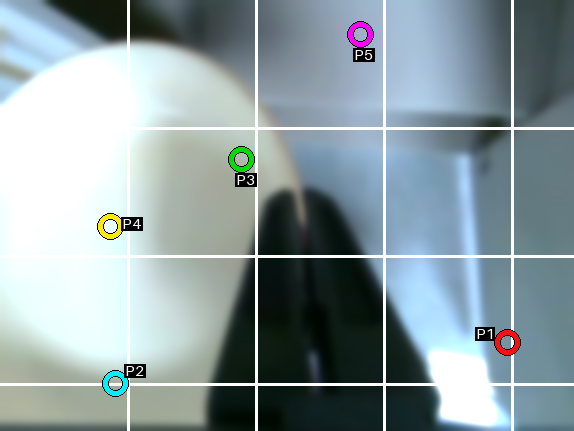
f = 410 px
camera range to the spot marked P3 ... 14.0 centimeters
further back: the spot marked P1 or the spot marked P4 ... the spot marked P1
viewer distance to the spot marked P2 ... 14.5 centimeters
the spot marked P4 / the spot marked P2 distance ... 5.8 centimeters
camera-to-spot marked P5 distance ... 46.7 centimeters
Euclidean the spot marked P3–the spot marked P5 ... 39.0 centimeters
